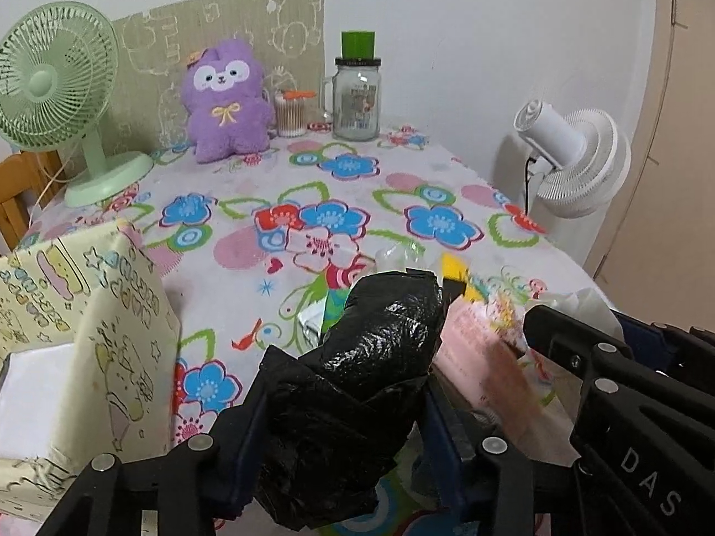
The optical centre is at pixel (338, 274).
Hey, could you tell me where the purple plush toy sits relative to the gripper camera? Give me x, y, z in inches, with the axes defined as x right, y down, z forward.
(-6.8, -11.0, 17.0)
